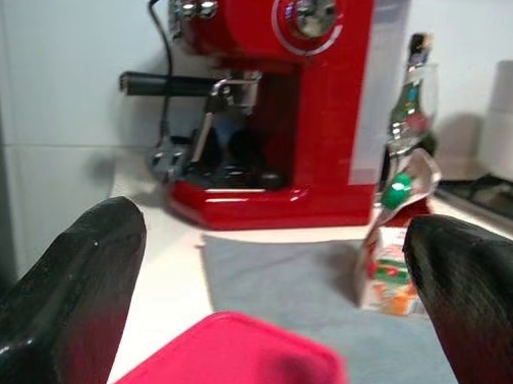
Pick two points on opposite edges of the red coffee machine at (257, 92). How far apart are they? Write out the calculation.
True span ~ 26.1 cm
Endpoints: (167, 74), (387, 119)
Span in the image = sqrt((387 - 167)**2 + (119 - 74)**2) = 225 px
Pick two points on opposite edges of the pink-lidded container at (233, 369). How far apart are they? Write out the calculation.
True span ~ 8.1 cm
Endpoints: (133, 369), (343, 369)
Span in the image = 343 - 133 = 210 px
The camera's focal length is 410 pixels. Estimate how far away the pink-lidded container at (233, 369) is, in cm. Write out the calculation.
Depth = focal length * true span / span in the image = 410 * 8.1 / 210 = 15.8 cm
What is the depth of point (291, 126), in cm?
46.5
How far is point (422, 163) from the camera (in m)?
0.303
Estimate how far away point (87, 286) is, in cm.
6.5
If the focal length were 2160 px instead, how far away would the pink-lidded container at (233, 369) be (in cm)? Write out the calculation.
Depth = focal length * true span / span in the image = 2160 * 8.1 / 210 = 83.3 cm
